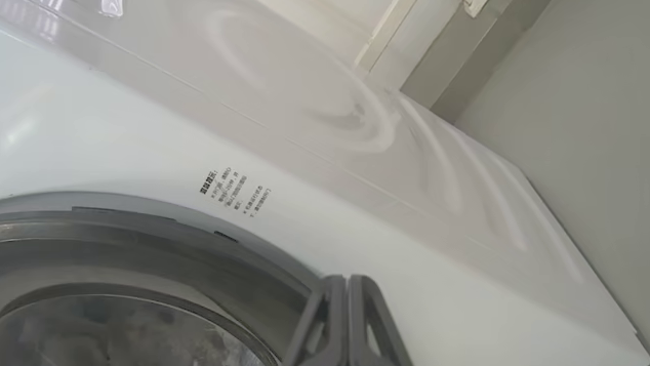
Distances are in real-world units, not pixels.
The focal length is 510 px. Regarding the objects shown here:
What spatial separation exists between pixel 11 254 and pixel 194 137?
16.1cm

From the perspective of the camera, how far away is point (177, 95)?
355 mm

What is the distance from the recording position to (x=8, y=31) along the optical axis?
310 mm

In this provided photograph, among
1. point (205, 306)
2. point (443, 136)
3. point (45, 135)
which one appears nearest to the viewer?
point (45, 135)

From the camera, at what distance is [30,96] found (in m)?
0.329

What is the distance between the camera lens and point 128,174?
0.360 meters

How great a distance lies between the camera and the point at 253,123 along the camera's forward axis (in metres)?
0.389

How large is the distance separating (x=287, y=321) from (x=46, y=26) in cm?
26.7

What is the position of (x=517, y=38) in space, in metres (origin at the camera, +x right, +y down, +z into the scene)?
(0.402, -0.302, 1.050)

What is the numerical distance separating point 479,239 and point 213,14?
35.4cm

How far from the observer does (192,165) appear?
14.09 inches

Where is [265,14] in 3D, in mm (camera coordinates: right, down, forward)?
(-77, -213, 646)

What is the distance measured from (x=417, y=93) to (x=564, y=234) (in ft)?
1.959

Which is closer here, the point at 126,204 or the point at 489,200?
the point at 126,204

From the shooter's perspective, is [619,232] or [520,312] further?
[619,232]

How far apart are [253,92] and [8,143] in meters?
0.187

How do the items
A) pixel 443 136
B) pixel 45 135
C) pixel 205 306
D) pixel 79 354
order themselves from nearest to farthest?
pixel 45 135 < pixel 205 306 < pixel 79 354 < pixel 443 136

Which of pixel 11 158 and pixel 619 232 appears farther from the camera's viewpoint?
pixel 619 232

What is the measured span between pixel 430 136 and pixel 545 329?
0.289 metres

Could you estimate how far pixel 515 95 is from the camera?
38.86 inches

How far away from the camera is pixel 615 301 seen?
0.555 m

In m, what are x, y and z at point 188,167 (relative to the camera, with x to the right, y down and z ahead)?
(-0.098, -0.010, 0.359)

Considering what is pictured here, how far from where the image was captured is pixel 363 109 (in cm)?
58.0
